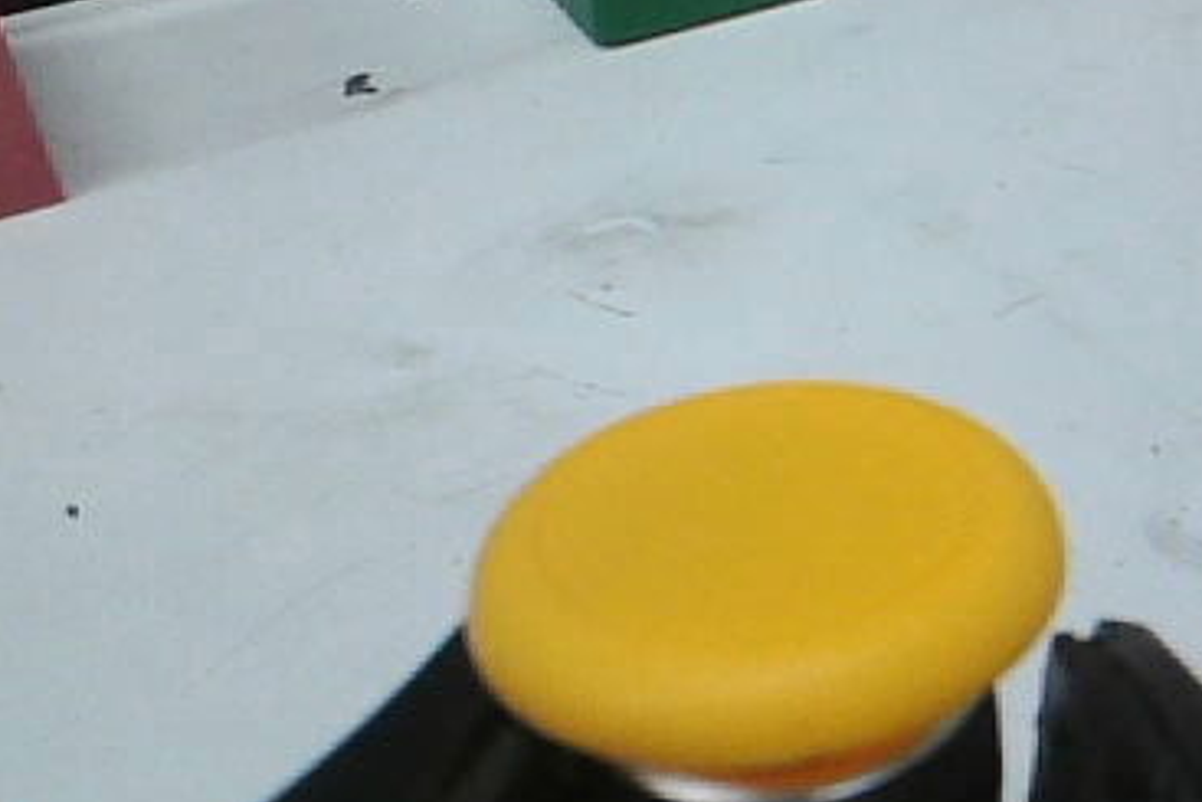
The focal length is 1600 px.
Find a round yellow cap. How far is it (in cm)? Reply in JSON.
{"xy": [764, 581], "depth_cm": 9.8}
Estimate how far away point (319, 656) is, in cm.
19.3
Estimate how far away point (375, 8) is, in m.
0.317
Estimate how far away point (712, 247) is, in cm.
25.8
